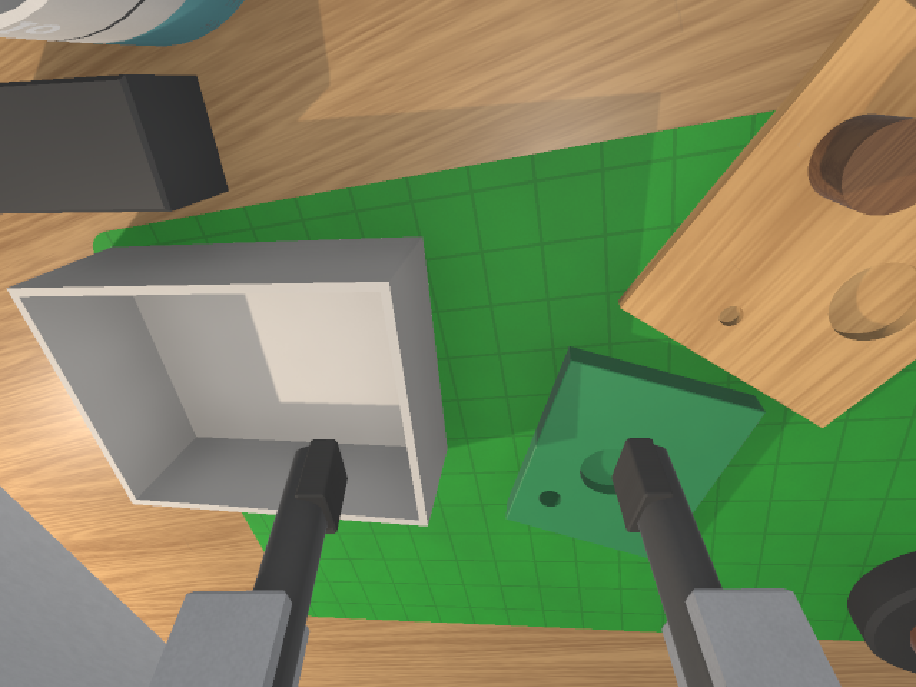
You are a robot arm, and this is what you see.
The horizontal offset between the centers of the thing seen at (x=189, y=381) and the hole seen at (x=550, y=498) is 15.9 cm.
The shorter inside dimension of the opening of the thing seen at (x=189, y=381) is 11.5 cm.
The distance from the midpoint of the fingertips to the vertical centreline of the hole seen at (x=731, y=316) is 9.6 cm.
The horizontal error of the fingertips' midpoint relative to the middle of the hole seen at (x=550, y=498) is 10.3 cm.
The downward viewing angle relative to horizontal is 59°.
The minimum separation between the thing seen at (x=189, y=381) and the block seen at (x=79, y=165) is 2.4 cm.
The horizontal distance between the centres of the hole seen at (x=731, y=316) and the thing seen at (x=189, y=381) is 21.0 cm.
